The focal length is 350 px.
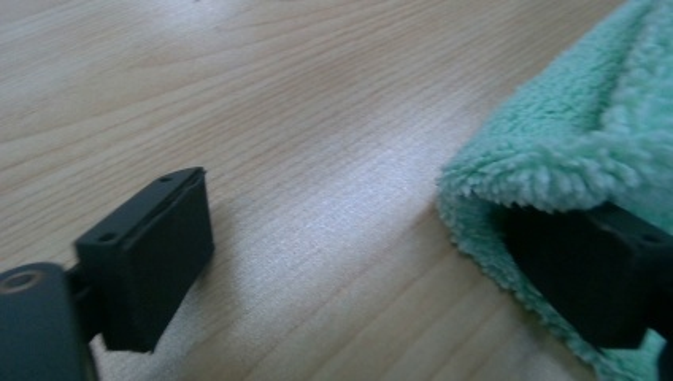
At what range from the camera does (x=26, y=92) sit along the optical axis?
0.118 m

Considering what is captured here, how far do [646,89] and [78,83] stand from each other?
171 millimetres

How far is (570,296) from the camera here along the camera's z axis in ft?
0.232

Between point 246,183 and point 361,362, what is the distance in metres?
0.061

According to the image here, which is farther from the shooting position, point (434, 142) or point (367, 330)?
point (434, 142)

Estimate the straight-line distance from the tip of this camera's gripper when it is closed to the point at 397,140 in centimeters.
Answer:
2.2

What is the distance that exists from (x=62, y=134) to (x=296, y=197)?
3.16 inches

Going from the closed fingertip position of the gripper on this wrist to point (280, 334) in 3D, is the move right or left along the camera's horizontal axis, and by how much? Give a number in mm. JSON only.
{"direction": "left", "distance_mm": 25}

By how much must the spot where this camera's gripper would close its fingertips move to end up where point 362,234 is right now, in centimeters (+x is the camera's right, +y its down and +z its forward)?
(-0.2, 1.1, -1.0)

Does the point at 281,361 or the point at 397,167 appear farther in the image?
the point at 397,167

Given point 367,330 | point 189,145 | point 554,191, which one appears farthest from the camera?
point 189,145

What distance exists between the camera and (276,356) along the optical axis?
0.088 metres

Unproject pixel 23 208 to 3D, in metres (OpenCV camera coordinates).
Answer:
(-0.093, 0.005, 0.102)

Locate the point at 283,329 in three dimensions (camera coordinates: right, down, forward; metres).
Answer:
(-0.014, 0.037, 0.091)

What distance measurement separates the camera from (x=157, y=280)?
0.068 m

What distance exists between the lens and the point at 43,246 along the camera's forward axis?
0.319 ft

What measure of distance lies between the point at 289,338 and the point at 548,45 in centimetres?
14.2

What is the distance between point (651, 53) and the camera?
90mm

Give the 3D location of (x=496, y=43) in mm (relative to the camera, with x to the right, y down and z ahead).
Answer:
(62, -57, 133)

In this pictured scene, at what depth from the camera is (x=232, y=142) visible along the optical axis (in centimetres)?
11.2

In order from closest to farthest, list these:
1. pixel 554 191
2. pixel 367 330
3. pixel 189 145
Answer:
pixel 554 191
pixel 367 330
pixel 189 145

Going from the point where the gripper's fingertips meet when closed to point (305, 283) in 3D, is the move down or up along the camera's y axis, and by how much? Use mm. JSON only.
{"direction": "down", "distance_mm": 24}

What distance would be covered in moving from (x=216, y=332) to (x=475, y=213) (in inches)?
2.90

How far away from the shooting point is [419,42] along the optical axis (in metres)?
0.132

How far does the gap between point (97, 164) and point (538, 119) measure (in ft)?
0.428

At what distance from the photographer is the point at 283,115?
0.117 metres
